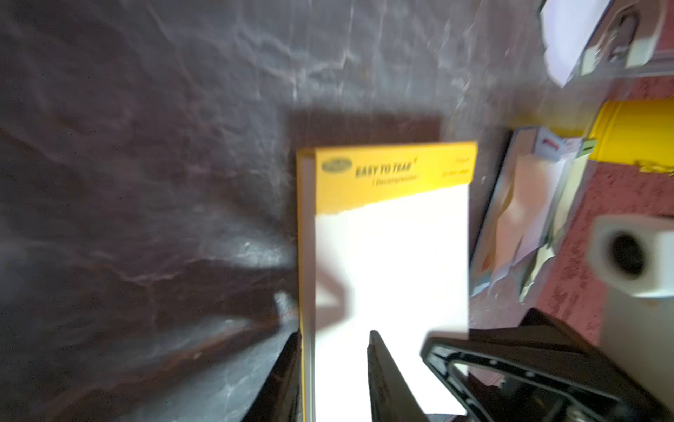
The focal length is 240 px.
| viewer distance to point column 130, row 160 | 0.057 metres |
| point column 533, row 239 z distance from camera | 0.324 metres |
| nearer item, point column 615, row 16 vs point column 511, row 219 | point column 511, row 219 |
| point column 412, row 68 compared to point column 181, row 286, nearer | point column 181, row 286 |
